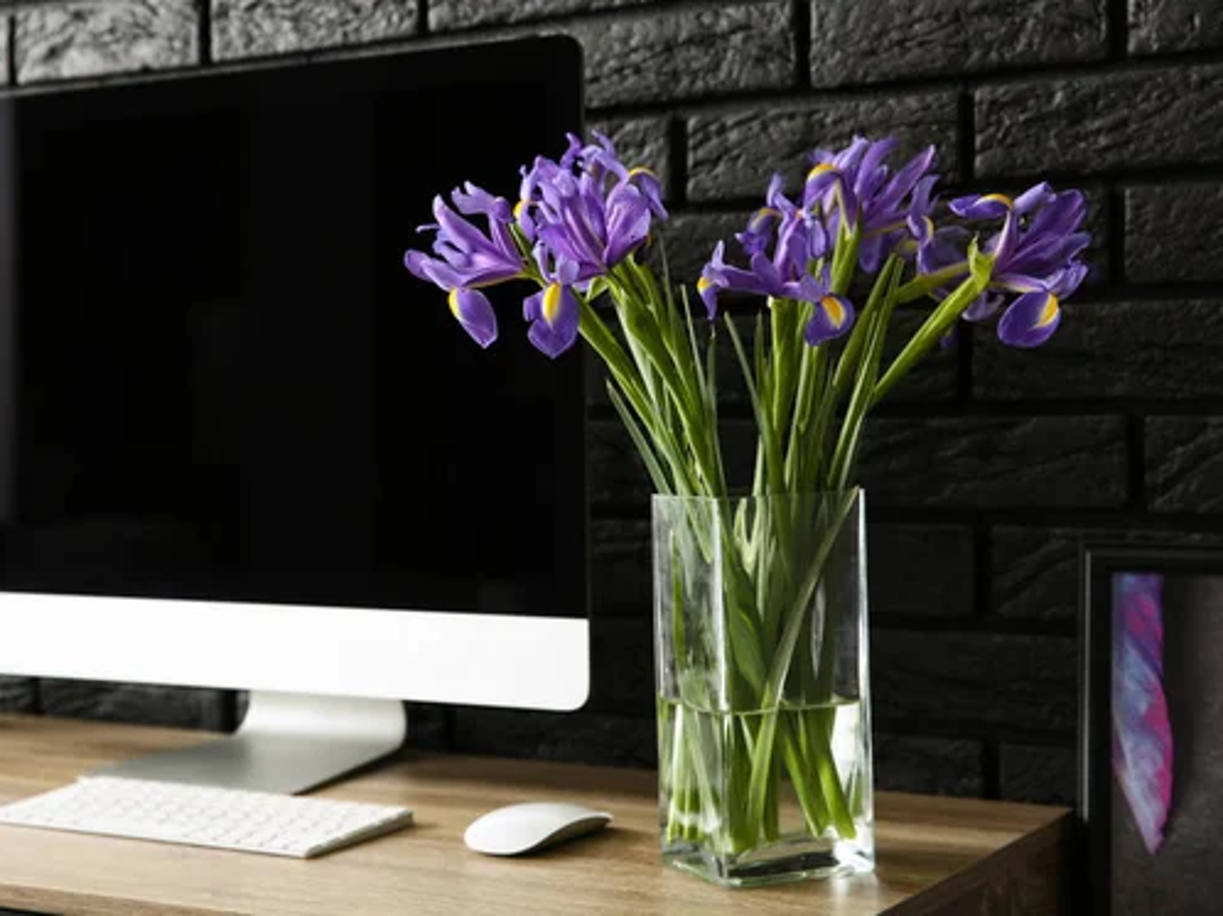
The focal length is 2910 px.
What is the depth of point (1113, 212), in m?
1.757
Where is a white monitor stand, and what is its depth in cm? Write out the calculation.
Pixel: (281, 745)
Edges: (92, 774), (403, 720)
Apparent size = sqrt((403 - 92)**2 + (774 - 720)**2) = 316 px
Real size ~ 20.4 cm
Distance = focal length * real size / apparent size = 2910 * 20.4 / 316 = 187.9 cm
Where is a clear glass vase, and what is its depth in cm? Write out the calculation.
Pixel: (762, 686)
Edges: (757, 499), (772, 877)
Apparent size = sqrt((772 - 757)**2 + (877 - 499)**2) = 378 px
Real size ~ 20.3 cm
Distance = focal length * real size / apparent size = 2910 * 20.3 / 378 = 156.3 cm
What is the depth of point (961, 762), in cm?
180.6
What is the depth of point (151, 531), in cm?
185.7
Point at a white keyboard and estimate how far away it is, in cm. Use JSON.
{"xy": [202, 816], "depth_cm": 169.3}
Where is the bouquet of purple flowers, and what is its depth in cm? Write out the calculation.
Pixel: (794, 406)
Edges: (745, 853), (774, 180)
Apparent size = sqrt((774 - 745)**2 + (853 - 180)**2) = 674 px
Real size ~ 36.2 cm
Distance = focal length * real size / apparent size = 2910 * 36.2 / 674 = 156.3 cm
